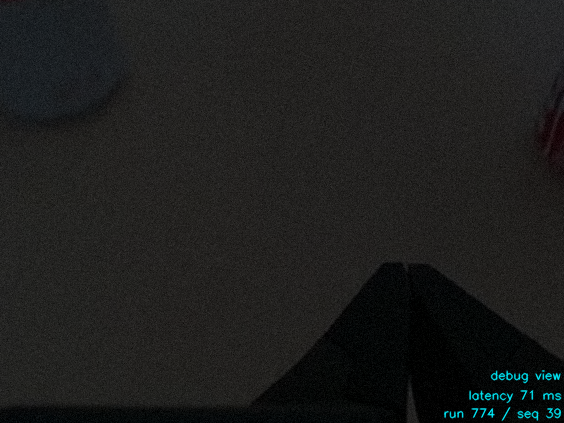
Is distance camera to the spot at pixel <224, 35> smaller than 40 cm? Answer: Yes.
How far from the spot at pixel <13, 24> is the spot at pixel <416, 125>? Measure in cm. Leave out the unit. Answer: 18.7
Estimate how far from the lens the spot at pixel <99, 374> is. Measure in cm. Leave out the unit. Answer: 22.4
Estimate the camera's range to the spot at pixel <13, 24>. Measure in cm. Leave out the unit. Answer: 24.7
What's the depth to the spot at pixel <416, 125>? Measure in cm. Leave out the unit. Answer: 30.0
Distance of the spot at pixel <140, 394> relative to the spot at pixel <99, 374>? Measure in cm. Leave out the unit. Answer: 1.7
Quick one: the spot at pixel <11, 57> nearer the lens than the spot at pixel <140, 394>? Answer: No.
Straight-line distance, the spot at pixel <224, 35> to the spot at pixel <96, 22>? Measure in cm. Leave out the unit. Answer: 8.8
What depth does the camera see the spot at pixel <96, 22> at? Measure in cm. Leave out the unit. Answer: 27.1
